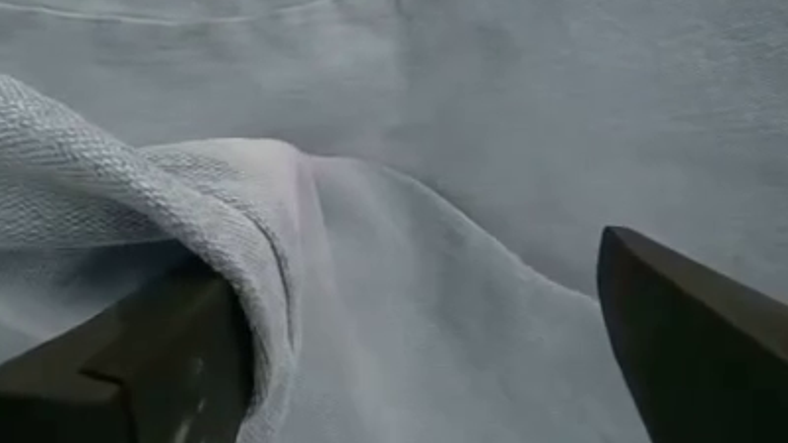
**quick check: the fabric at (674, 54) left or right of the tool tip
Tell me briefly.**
Compared with the jaws, the fabric at (674, 54) is off to the right.

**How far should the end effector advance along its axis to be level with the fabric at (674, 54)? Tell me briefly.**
The approach-axis offset between the TCP and the fabric at (674, 54) is 108 mm.

